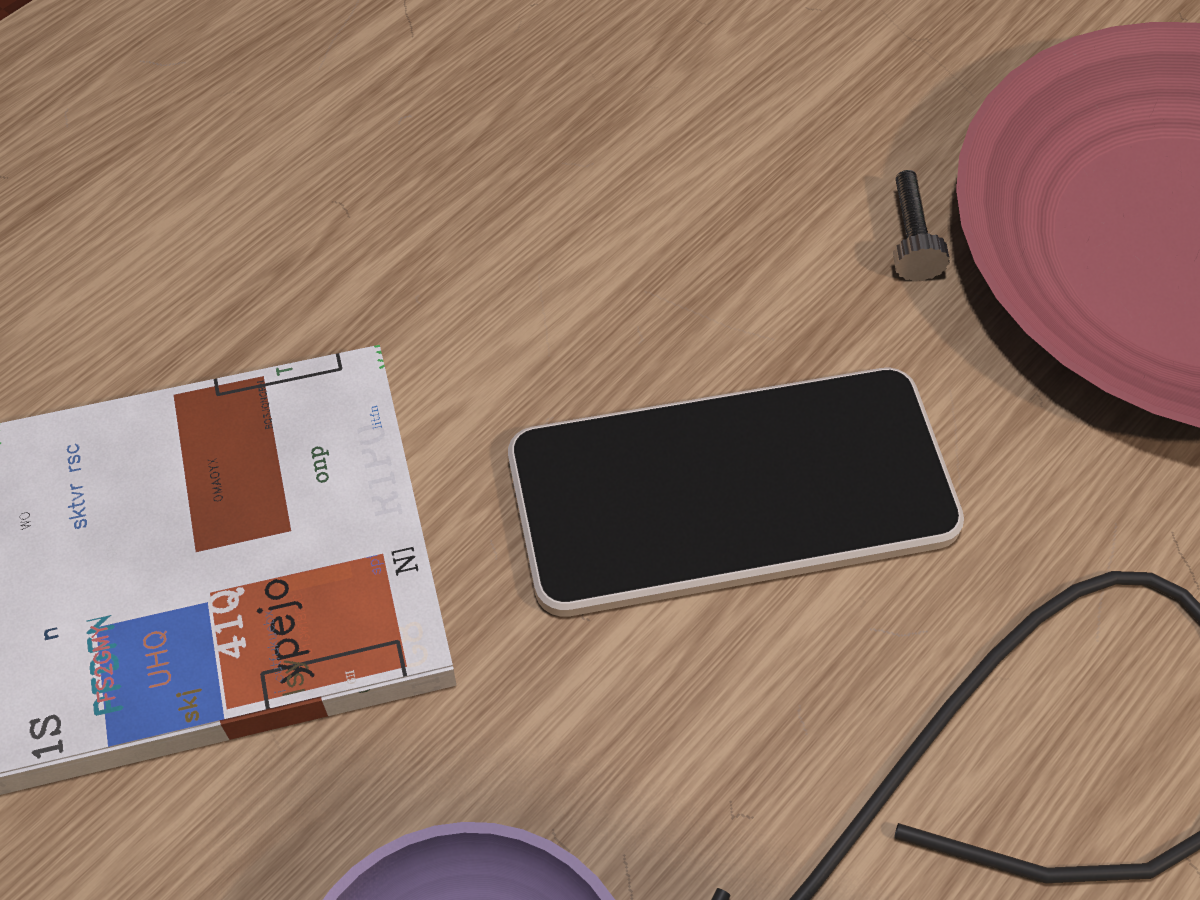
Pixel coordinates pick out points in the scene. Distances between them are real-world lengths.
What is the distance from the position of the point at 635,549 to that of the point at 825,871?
0.114m

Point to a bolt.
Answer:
(918, 243)

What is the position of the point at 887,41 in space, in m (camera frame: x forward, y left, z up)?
(0.605, -0.116, 0.164)

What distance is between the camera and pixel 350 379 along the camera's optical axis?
50.3cm

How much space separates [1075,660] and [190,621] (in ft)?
0.897

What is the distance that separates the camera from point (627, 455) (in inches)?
19.54

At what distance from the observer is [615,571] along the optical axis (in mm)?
475

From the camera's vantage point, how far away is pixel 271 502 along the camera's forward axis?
0.479m

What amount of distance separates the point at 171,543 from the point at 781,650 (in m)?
0.194

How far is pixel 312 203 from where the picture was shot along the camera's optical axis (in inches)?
22.03

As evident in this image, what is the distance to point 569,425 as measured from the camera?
0.502 m

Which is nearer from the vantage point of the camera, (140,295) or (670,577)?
(670,577)

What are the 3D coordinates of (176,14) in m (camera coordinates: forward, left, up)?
(0.609, 0.171, 0.176)

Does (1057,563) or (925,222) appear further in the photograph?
(925,222)

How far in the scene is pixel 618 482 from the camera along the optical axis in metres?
0.491

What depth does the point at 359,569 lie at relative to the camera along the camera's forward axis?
0.468 m

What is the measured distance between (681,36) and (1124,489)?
0.251m

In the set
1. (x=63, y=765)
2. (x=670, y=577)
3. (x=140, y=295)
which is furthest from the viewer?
(x=140, y=295)
